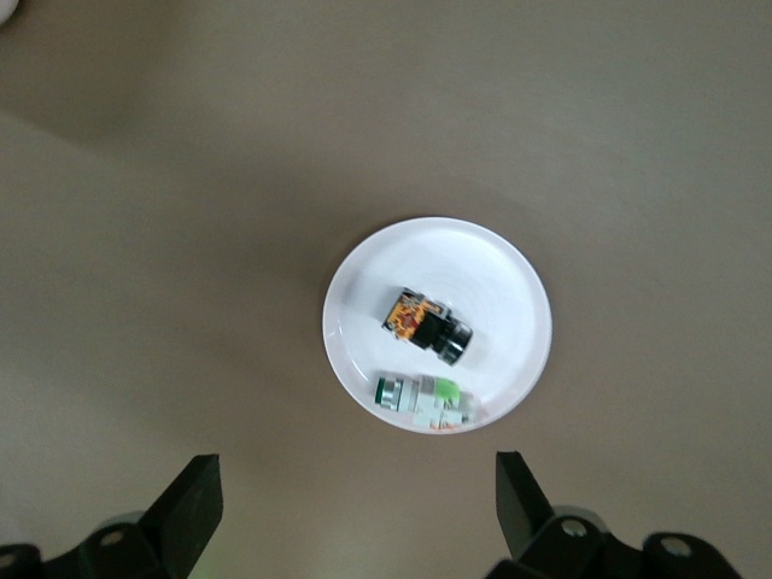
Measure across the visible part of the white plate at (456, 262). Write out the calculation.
Actual span ≈ 18.4 cm
Opposite edges: (323, 325), (550, 325)
Span in the image = 550 - 323 = 227 px
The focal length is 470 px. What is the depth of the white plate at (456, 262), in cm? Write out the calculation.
Distance from the camera = focal length × actual span / span in the image = 470 × 18.4 / 227 = 38.1 cm
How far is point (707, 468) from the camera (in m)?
0.397
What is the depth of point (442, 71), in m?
0.345
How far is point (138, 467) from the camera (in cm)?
46.6
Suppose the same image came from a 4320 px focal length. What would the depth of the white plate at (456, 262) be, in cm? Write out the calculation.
Distance from the camera = focal length × actual span / span in the image = 4320 × 18.4 / 227 = 350.2 cm
